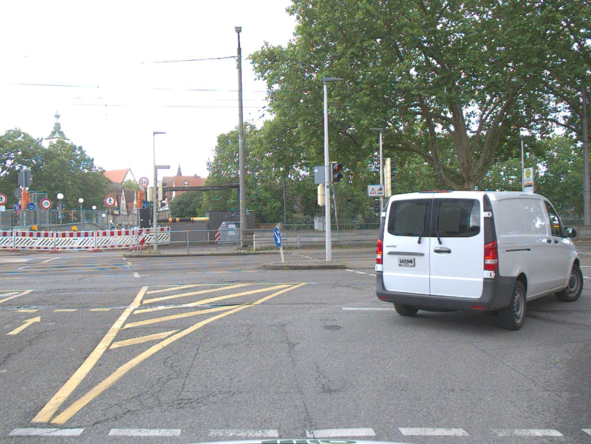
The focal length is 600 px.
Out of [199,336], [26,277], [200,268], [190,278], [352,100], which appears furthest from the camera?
[352,100]

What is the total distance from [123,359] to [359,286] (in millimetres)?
7309

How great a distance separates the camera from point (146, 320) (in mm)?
8851

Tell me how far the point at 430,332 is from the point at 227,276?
799cm

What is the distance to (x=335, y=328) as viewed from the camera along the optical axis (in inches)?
329

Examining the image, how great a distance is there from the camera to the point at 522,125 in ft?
119

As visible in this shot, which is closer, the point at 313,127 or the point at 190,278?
the point at 190,278

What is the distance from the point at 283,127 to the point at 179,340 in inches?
1082

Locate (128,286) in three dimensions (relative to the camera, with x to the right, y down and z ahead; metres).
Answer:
(-3.81, 1.39, 13.50)

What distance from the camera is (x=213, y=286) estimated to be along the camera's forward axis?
13260 millimetres

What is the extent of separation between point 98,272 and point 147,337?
10264 mm

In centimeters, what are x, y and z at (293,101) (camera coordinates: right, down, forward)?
(-10, -619, 3230)

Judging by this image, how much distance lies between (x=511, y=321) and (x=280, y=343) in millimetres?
3171

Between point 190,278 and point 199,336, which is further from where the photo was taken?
point 190,278

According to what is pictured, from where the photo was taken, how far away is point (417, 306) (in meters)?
8.20

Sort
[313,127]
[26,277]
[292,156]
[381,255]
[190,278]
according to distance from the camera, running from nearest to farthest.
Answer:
[381,255] < [190,278] < [26,277] < [313,127] < [292,156]

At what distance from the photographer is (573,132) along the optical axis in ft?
139

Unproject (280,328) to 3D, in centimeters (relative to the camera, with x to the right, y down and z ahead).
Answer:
(-21, 142, 839)

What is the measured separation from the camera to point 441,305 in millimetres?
8009

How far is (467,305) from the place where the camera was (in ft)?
25.5

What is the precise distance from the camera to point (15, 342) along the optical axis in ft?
24.1

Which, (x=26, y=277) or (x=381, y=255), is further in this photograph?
(x=26, y=277)

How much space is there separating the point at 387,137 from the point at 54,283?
2502 centimetres
